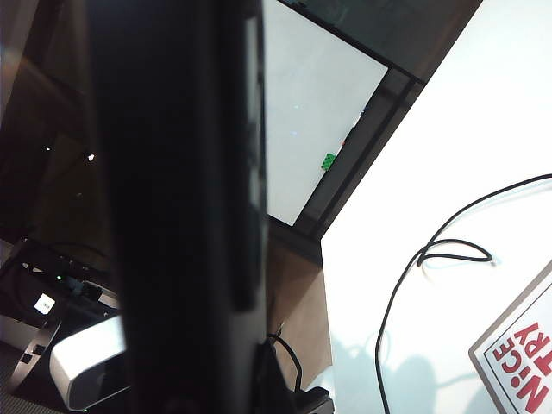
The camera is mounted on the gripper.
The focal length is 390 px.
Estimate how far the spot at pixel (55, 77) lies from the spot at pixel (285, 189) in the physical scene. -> 6 feet
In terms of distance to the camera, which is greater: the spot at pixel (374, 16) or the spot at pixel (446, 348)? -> the spot at pixel (374, 16)
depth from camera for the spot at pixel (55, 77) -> 9 feet
